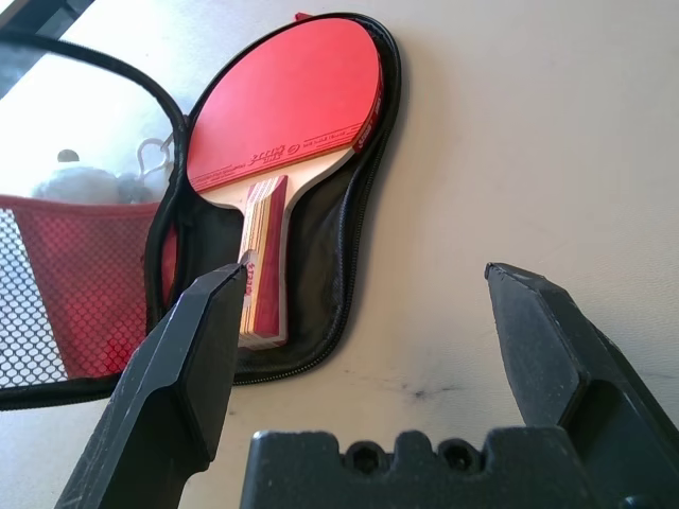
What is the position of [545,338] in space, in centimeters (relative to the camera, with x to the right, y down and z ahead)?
(4.5, 1.8, 8.9)

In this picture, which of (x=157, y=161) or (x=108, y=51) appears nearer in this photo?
(x=157, y=161)

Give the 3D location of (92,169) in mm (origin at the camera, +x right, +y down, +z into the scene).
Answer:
(-170, -60, 293)

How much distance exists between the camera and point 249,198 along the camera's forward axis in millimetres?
236

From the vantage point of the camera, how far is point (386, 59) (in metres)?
0.263

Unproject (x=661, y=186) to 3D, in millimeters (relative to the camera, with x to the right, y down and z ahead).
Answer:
(127, -27, 160)

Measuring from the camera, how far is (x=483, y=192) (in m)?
0.193

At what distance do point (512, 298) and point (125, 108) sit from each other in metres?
0.419

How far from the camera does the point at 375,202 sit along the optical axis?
0.724ft

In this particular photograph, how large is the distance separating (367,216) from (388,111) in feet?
0.218

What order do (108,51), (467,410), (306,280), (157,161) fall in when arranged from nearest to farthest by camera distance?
(467,410)
(306,280)
(157,161)
(108,51)

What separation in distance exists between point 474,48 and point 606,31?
2.55 inches

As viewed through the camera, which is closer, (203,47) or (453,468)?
(453,468)

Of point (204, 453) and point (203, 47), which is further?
point (203, 47)

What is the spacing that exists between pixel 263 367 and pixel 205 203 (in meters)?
0.130

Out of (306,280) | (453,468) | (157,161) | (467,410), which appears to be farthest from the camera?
(157,161)

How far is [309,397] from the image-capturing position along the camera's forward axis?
0.182 metres

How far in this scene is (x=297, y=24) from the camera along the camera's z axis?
0.327 metres

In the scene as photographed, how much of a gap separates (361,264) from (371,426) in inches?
2.98

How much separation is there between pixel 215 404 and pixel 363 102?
0.645ft

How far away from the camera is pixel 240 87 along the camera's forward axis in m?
0.316

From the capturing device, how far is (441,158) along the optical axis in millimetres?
213

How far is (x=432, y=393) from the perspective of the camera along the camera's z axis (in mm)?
161
